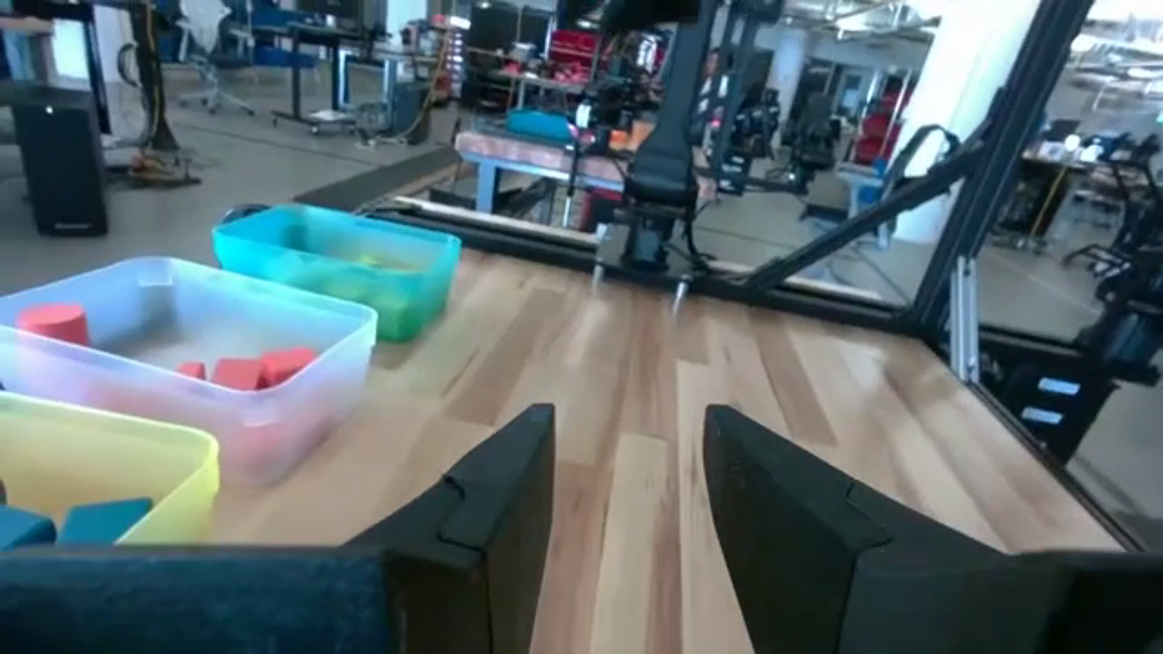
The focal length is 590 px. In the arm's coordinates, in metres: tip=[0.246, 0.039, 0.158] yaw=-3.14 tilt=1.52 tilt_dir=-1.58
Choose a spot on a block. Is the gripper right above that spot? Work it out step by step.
Block: pixel (99, 524)
Where the gripper would land: below the image
Offset right in the image ≈ -0.194 m
Offset up in the image ≈ 0.097 m
Image right, in the arm's axes = (cos(yaw), sin(yaw)) = (cos(-3.14), sin(-3.14)) = (-1.000, -0.002)
Image up, in the arm's axes = (-sin(yaw), cos(yaw)) = (0.002, -1.000)
Move = offset right × image right + offset up × image up = -0.194 × (-1.000, -0.002) + 0.097 × (0.002, -1.000) = (0.194, -0.097) m
New position = tip + move = (0.246, 0.039) + (0.194, -0.097) = (0.440, -0.058) m
Length of the move = √(0.194² + (-0.097)²) = 0.217 m
Lined up (within 0.02 m)? 0.217 ≥ 0.02, so no
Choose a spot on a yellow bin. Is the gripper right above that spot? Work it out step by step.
Yellow bin: pixel (82, 455)
Where the gripper would land: below the image
Offset right in the image ≈ -0.215 m
Offset up in the image ≈ 0.119 m
Image right, in the arm's axes = (cos(yaw), sin(yaw)) = (cos(-3.14), sin(-3.14)) = (-1.000, -0.002)
Image up, in the arm's axes = (-sin(yaw), cos(yaw)) = (0.002, -1.000)
Move = offset right × image right + offset up × image up = -0.215 × (-1.000, -0.002) + 0.119 × (0.002, -1.000) = (0.215, -0.119) m
New position = tip + move = (0.246, 0.039) + (0.215, -0.119) = (0.461, -0.080) m
Length of the move = √(0.215² + (-0.119)²) = 0.246 m
Lined up (within 0.02 m)? 0.246 ≥ 0.02, so no
